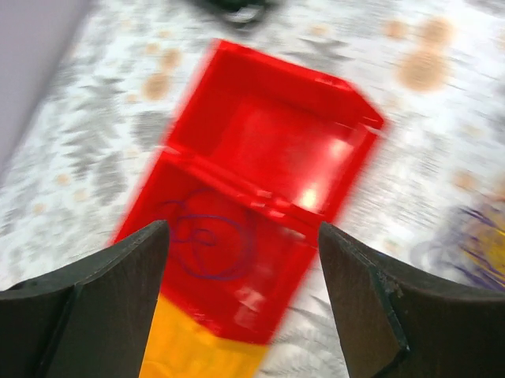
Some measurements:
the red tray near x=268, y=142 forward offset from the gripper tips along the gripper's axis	7 inches
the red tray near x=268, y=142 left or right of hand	right
